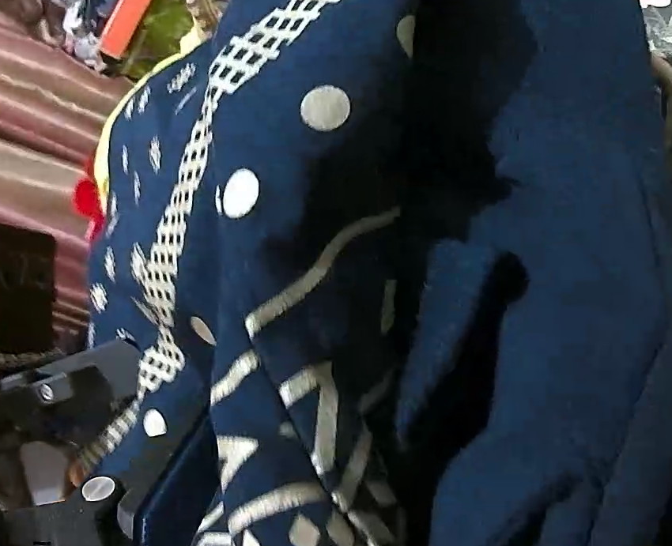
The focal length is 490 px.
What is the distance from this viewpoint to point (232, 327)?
0.078 m

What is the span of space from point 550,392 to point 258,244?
0.051 m

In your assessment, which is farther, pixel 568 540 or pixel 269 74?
pixel 269 74

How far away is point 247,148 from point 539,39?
0.059 meters

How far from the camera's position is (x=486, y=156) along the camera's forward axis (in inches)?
3.38

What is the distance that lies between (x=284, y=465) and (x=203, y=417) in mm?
30

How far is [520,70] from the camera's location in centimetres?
8.3

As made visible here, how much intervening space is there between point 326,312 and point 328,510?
31 mm

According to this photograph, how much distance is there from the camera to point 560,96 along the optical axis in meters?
0.079

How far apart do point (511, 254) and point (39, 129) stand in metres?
2.121

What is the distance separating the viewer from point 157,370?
0.440ft

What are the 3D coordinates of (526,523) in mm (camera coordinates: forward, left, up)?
(62, -27, -38)

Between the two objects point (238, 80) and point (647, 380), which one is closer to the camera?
point (647, 380)

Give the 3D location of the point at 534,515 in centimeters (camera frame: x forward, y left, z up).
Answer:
(6.2, -2.8, -3.7)

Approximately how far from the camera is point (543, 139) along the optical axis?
0.080m

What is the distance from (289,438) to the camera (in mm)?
72

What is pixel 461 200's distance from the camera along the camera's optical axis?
0.289ft

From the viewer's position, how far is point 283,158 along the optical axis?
2.86 inches

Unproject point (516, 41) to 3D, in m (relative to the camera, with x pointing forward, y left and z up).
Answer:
(0.083, -0.034, 0.046)

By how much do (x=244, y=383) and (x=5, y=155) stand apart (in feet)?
6.834
